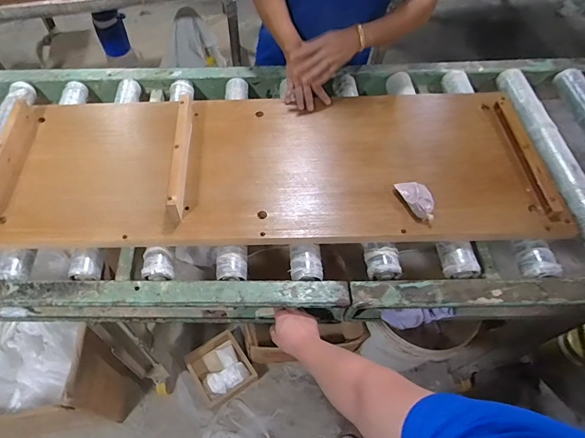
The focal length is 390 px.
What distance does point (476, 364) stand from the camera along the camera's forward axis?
1.289 metres

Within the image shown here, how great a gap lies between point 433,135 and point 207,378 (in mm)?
997

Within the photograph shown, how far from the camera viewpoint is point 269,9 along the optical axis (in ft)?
3.087

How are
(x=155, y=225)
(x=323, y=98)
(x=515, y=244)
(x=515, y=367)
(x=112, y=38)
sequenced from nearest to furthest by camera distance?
(x=155, y=225)
(x=515, y=244)
(x=323, y=98)
(x=515, y=367)
(x=112, y=38)

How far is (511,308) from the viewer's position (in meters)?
0.775

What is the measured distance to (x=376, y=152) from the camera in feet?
2.952

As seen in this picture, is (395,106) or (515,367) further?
(515,367)

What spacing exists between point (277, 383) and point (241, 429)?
18.2cm

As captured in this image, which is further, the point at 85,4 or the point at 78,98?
the point at 85,4

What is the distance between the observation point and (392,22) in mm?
927

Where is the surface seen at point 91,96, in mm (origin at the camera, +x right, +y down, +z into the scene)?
(-576, -354, 1047)

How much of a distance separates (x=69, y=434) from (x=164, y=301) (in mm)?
860

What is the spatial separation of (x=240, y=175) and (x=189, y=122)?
0.172 metres

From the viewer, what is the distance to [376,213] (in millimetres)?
796

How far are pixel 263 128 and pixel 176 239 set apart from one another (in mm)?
342

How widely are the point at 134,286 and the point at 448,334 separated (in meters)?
0.993

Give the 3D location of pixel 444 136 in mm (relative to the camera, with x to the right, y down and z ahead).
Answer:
(341, -187, 927)

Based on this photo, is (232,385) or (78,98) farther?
(232,385)

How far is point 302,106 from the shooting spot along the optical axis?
93.7 cm

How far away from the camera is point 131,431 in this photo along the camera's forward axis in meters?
1.189

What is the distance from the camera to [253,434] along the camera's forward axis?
1.217 meters

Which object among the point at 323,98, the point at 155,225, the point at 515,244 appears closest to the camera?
the point at 155,225

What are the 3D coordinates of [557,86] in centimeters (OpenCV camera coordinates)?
(69.1, -34.9, 111.6)
